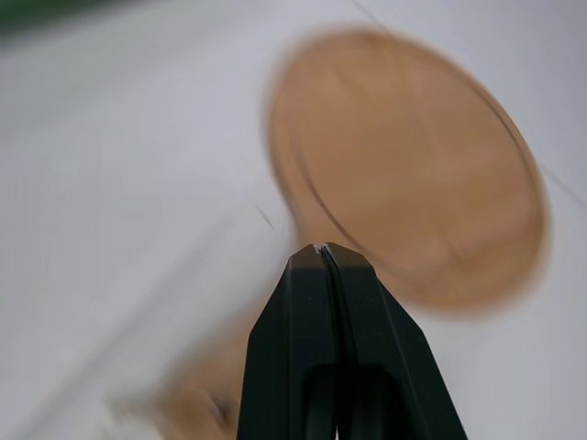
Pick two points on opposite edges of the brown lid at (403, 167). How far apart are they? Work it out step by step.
Actual span ~ 18.4 cm
Endpoints: (275, 99), (542, 241)
Span in the image = sqrt((542 - 275)**2 + (241 - 99)**2) = 302 px
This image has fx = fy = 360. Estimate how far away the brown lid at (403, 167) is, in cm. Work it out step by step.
Depth = focal length * actual span / span in the image = 360 * 18.4 / 302 = 21.9 cm
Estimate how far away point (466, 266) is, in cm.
20.4
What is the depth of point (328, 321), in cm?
6.4
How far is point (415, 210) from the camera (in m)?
0.208
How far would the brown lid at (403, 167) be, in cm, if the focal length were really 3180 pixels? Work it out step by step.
Depth = focal length * actual span / span in the image = 3180 * 18.4 / 302 = 193.7 cm
